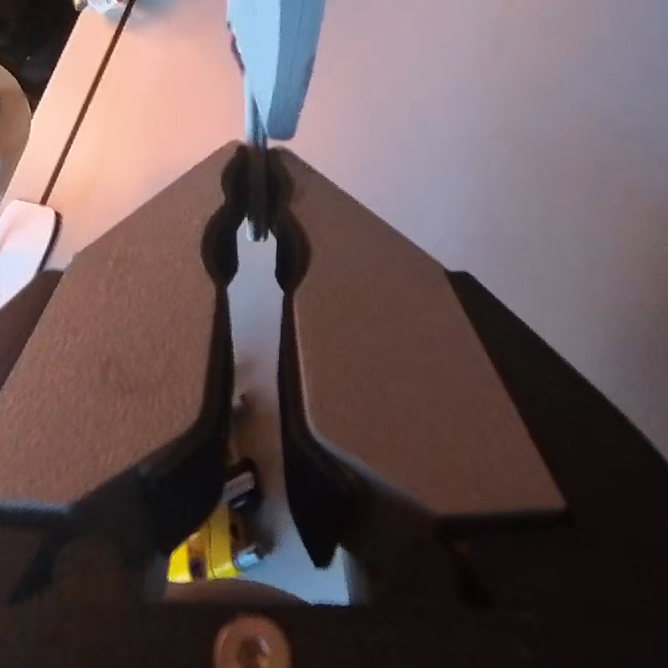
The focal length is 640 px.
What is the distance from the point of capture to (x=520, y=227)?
172 millimetres

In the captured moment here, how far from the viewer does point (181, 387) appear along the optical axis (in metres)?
0.08

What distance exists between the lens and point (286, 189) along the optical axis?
11.3 centimetres

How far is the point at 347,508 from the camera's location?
0.248 ft

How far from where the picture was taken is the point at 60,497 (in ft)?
0.22

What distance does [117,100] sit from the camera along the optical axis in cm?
43.5
